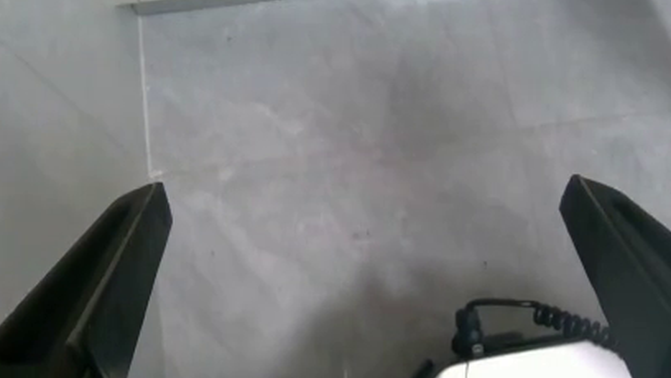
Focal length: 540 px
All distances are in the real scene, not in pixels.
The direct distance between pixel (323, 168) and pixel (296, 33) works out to 23.2 centimetres.
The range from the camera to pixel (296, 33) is 88.2 centimetres.
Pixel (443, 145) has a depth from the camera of 84.1 centimetres.
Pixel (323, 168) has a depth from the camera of 82.2 centimetres.
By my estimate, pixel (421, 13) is 90.1 centimetres from the camera.
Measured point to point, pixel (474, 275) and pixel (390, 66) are 35.4 centimetres apart.
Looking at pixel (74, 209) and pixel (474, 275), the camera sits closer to pixel (74, 209).
